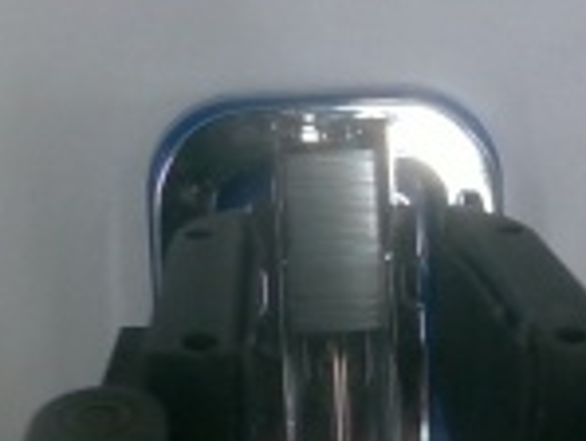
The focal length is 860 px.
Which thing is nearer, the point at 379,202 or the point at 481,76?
the point at 379,202

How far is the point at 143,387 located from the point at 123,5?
0.091m

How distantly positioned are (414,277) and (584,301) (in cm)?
2.2

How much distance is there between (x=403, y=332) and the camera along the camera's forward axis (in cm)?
9.7

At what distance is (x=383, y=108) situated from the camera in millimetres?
136

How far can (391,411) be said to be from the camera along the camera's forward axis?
9.7 cm

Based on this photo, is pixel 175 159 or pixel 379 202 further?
pixel 175 159

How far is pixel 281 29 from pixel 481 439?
3.38 inches

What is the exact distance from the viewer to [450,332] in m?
0.092

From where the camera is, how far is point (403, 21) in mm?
148

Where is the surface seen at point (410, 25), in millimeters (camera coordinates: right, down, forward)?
(20, -33, 148)

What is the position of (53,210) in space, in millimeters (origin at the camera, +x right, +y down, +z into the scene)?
(-42, -2, 147)

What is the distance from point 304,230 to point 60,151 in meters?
0.070

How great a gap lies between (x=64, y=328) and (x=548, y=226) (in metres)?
0.085

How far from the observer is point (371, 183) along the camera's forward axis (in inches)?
3.66

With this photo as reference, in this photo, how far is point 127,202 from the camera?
14.8 centimetres

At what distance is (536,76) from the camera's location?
0.485ft

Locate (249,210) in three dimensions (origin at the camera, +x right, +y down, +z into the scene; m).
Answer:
(-0.005, -0.001, 0.106)

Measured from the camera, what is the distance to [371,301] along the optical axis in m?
0.094
